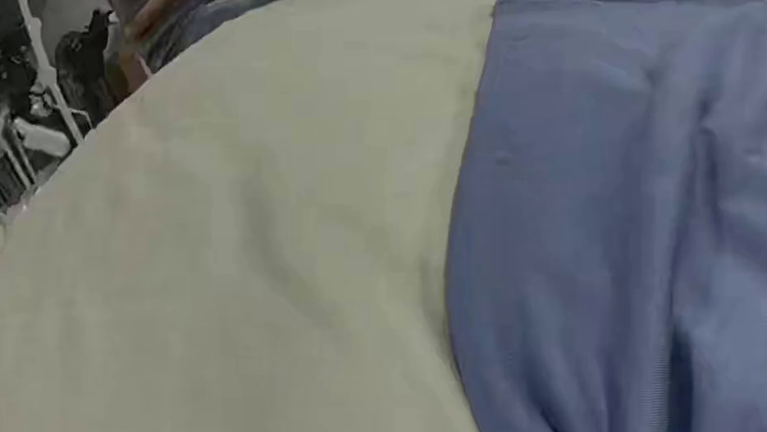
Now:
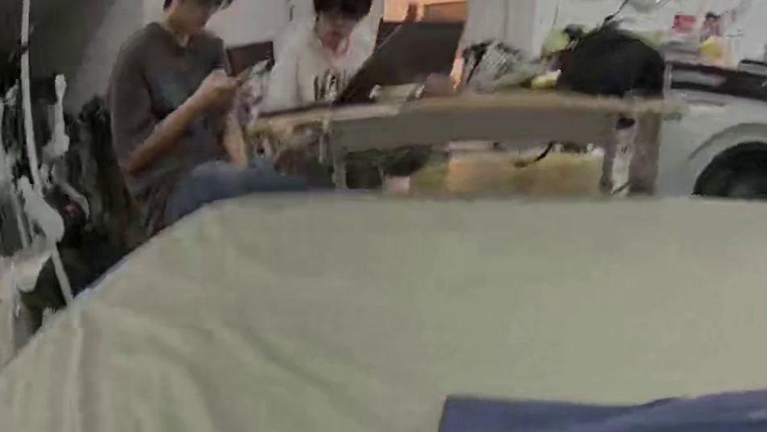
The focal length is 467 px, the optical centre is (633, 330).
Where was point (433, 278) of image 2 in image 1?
out of view
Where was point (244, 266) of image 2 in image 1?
[282, 20]
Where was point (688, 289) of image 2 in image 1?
out of view
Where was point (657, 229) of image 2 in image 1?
out of view
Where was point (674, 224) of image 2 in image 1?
out of view
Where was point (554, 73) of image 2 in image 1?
out of view
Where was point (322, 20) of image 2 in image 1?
out of view
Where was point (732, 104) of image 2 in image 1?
out of view
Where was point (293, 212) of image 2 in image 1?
out of view
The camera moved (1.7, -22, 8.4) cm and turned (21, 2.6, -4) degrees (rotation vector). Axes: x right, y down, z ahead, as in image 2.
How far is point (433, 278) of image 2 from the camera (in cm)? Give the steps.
In image 1: out of view, so can't triangulate
Estimated depth ~ 52.4 cm
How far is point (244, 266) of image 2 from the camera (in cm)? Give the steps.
In image 1: (282, 20)
Lens distortion: too large to triangulate
Estimated depth ~ 50.5 cm
